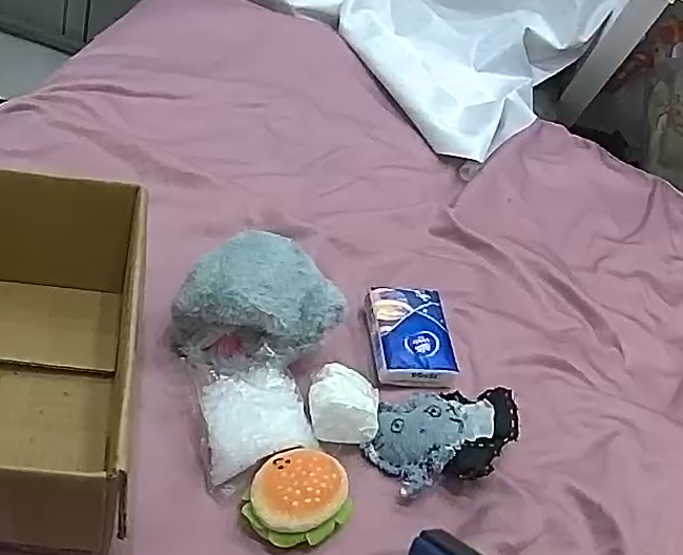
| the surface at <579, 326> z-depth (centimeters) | 60.1 |
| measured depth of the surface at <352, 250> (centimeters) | 57.8 |
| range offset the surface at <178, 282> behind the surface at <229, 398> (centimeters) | 8.0 |
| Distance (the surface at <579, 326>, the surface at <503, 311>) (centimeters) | 7.1 |
